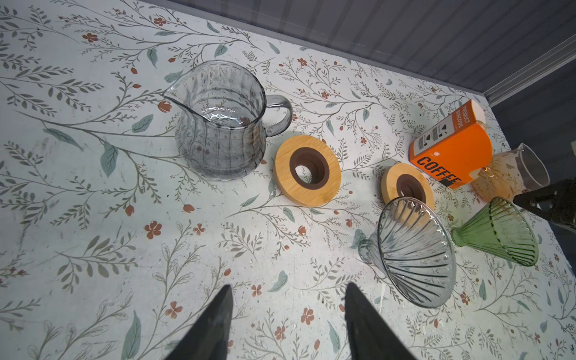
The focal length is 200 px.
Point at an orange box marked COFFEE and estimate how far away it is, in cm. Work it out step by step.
Position in the image: (451, 151)
Endpoints: (437, 123), (476, 177)
Apparent size = √((476 − 437)² + (177 − 123)²) = 67 px
True size ≈ 11.5 cm
Depth = focal length × true size ÷ apparent size = 200 × 11.5 ÷ 67 = 34.3 cm
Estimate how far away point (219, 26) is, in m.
0.35
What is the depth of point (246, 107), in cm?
26.0
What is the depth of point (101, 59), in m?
0.26
